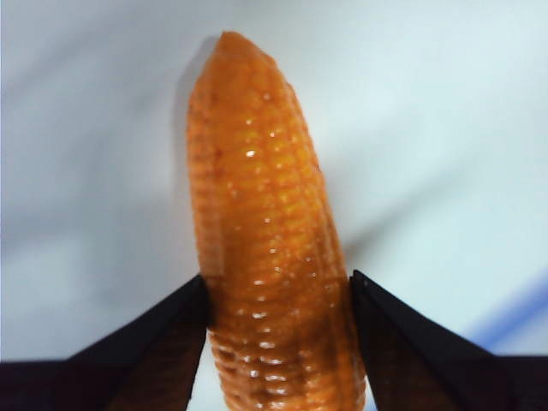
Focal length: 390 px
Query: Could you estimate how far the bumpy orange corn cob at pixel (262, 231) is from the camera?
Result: 10.7 centimetres
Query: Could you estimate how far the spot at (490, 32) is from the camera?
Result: 15.7 centimetres
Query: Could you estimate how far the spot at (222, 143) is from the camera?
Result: 10.7 centimetres
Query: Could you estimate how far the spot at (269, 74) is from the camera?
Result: 11.1 centimetres
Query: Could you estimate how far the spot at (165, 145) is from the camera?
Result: 14.5 centimetres
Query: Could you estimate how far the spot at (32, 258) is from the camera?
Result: 14.5 centimetres
